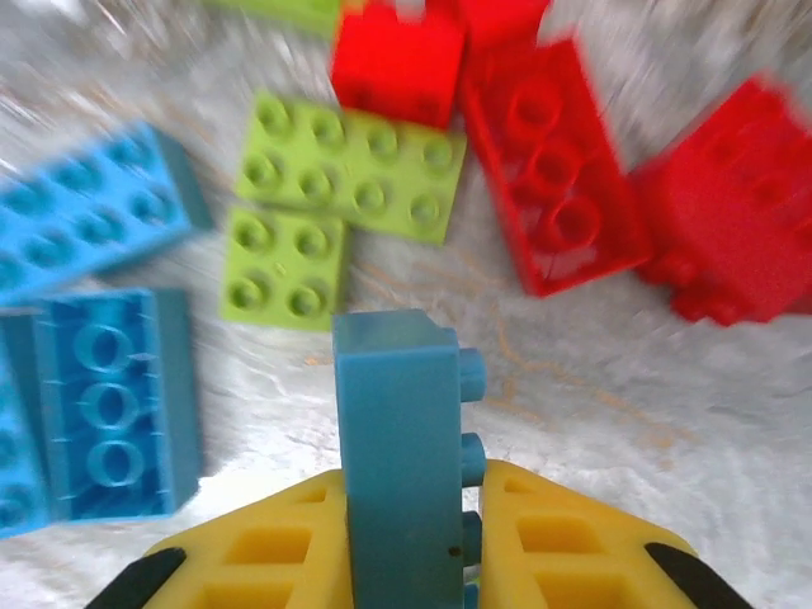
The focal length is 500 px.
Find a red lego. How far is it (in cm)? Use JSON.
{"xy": [726, 197], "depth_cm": 12.4}
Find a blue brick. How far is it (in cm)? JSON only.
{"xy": [103, 208], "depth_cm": 13.7}
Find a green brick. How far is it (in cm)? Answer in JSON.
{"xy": [288, 256], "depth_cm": 13.7}
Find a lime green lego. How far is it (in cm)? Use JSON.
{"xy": [376, 171], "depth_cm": 14.4}
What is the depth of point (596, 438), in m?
0.15
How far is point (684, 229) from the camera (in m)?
0.12
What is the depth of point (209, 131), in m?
0.15
